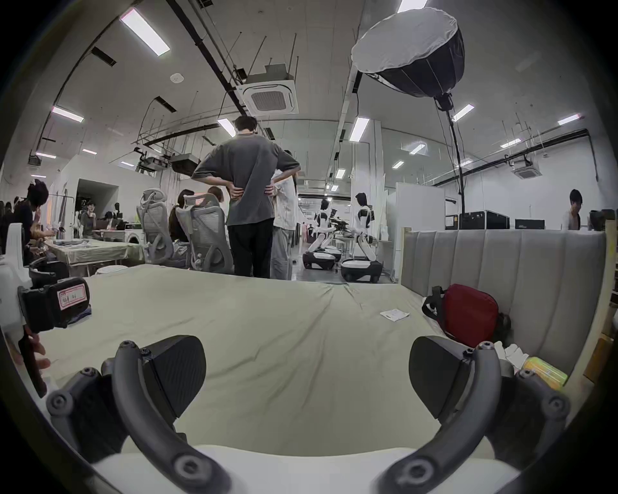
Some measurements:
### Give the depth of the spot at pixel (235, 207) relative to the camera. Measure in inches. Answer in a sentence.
Along the camera's viewing axis, the spot at pixel (235, 207) is 45 in out.

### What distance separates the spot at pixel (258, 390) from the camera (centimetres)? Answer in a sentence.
The spot at pixel (258, 390) appears at a camera distance of 27 cm.

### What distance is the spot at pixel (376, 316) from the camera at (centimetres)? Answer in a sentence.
The camera sees the spot at pixel (376, 316) at a depth of 63 cm.

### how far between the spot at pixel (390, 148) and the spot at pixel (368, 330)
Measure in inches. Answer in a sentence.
The estimated distance from the spot at pixel (368, 330) to the spot at pixel (390, 148) is 280 in.

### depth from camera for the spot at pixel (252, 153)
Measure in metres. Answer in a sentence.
The spot at pixel (252, 153) appears at a camera distance of 1.09 m.

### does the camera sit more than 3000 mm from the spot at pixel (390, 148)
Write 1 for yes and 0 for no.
1

